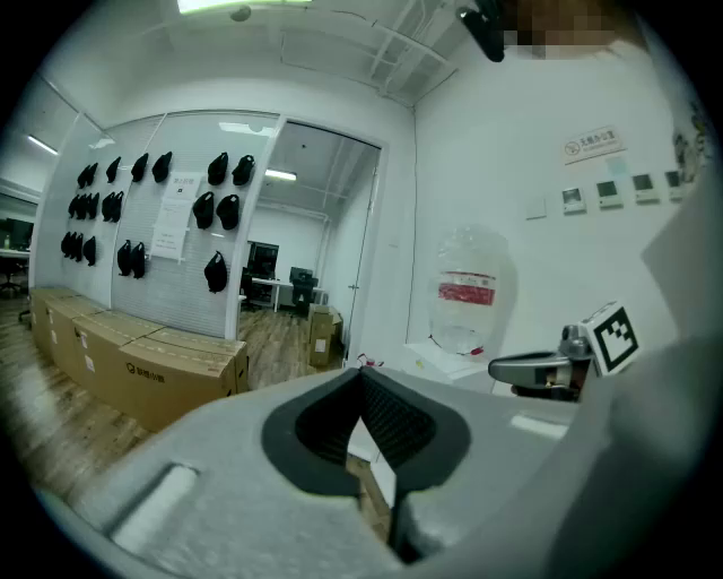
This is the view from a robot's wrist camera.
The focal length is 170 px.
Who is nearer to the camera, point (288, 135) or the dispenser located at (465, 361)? The dispenser located at (465, 361)
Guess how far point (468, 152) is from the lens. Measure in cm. Roughly 76.0cm
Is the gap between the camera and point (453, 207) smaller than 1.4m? Yes
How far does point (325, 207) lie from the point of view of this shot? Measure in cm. Roughly 452.2cm
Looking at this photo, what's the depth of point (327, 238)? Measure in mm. Roughly 4845mm
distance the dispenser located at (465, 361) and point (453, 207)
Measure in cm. Roughly 81.6cm
